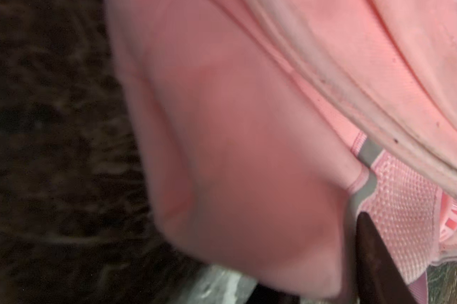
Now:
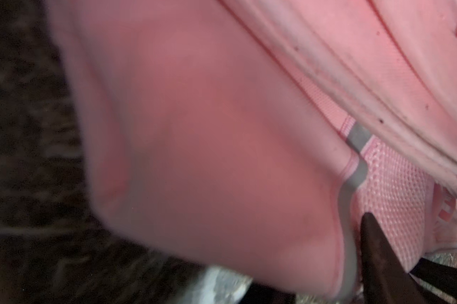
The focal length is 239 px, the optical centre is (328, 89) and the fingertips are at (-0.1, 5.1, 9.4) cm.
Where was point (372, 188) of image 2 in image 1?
[382, 198]
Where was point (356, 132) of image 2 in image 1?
[368, 148]
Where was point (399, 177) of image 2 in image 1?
[408, 187]
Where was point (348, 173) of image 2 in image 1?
[358, 185]
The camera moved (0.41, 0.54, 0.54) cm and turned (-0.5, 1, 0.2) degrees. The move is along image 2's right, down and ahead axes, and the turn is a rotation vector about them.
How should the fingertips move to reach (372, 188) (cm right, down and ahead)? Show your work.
In image 1: (382, 198)
Lens distortion: small
With the camera's turn undone = (382, 198) rotated by (0.5, -1, -0.2) degrees = (378, 195)
Shift in y = 195 - 188 = 7 px, too small to triangulate
Estimated depth ≈ 10.1 cm
Right of the camera ≈ 1.9 cm
Down from the camera ≈ 3.9 cm
From the fingertips = (right, down, depth) - fingertips = (1.9, 3.9, 10.1) - (-0.1, 5.1, 9.4) = (2.0, -1.2, 0.7) cm
Between the fingers? maybe
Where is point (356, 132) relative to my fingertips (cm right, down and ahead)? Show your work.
In image 1: (368, 148)
Lens distortion: small, but non-square pixels can throw off triangulation
Estimated depth ≈ 9.1 cm
Right of the camera = (x - centre x) · depth / focal length = (356 - 328) · 9.1 / 239 = 1.1 cm
Down from the camera = (y - centre y) · depth / focal length = (132 - 89) · 9.1 / 239 = 1.6 cm
From the fingertips = (right, down, depth) - fingertips = (1.1, 1.6, 9.1) - (-0.1, 5.1, 9.4) = (1.2, -3.5, -0.3) cm
Between the fingers? no
